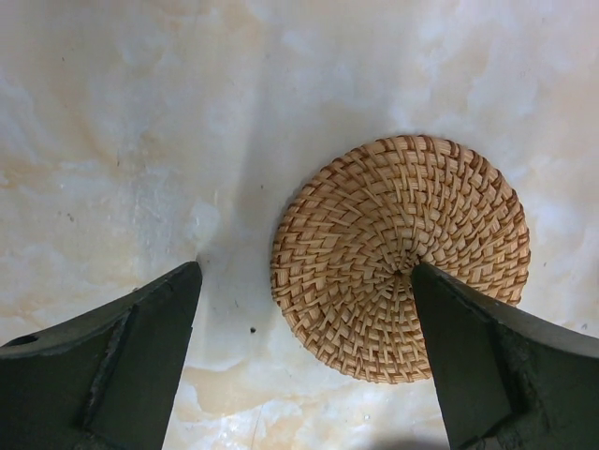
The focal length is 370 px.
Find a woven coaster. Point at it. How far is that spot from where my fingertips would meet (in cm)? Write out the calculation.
Where the fingertips would meet: pixel (306, 272), depth ~ 14.9 cm
Woven coaster: pixel (406, 201), depth ~ 14.2 cm
Forward = object depth - fingertip depth = 14.2 - 14.9 = -0.7 cm
Right of the fingertips ~ 3.9 cm
Down from the fingertips ~ -2.9 cm
Total distance = sqrt(forward**2 + right**2 + down**2) = sqrt((-0.7)**2 + 3.9**2 + (-2.9)**2) = 4.9 cm
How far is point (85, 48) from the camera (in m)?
0.131
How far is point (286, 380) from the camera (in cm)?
16.6
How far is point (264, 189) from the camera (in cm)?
14.4
